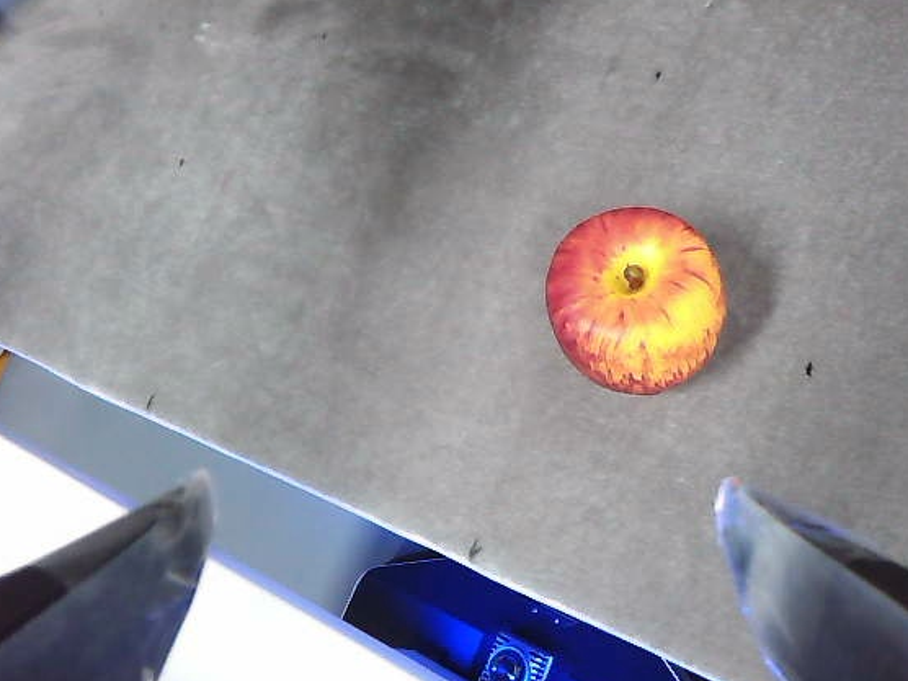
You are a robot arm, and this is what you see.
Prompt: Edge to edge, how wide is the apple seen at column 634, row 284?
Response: roughly 64 millimeters

